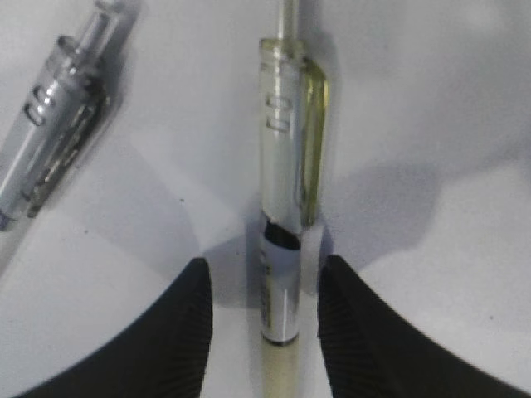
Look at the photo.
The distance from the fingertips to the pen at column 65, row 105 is 68 mm.
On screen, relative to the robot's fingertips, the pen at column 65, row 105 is higher.
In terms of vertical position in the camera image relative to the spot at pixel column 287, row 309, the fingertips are further up.
